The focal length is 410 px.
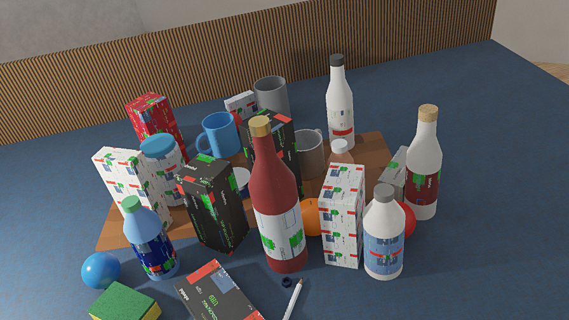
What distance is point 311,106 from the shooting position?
116.4 cm

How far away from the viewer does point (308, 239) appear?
2.571ft

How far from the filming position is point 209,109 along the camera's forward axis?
4.051ft

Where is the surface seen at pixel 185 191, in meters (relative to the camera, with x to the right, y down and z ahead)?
(-0.173, 0.055, 0.713)

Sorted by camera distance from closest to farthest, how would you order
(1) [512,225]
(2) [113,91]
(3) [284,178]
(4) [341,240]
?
(3) [284,178], (4) [341,240], (1) [512,225], (2) [113,91]

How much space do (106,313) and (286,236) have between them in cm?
32.1

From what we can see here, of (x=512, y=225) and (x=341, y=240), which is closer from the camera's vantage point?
(x=341, y=240)

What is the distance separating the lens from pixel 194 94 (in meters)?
1.29

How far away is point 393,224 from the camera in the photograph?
2.012 feet

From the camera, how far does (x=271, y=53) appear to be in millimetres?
1253

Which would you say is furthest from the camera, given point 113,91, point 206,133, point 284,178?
point 113,91

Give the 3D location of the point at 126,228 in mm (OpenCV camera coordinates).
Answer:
(-264, 114, 684)

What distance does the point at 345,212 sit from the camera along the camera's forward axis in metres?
0.64

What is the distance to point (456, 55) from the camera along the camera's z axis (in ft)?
4.21

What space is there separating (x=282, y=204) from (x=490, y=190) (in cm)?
45.8

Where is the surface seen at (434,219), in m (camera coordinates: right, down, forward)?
(0.286, 0.113, 0.779)

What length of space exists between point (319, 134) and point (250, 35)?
1.519 feet

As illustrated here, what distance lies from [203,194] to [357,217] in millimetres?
258

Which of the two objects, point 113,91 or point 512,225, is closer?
point 512,225

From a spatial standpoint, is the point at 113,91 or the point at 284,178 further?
the point at 113,91

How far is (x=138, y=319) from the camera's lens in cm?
65.5

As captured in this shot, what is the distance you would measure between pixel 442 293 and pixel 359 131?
1.585 feet

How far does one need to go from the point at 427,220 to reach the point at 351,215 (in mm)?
224
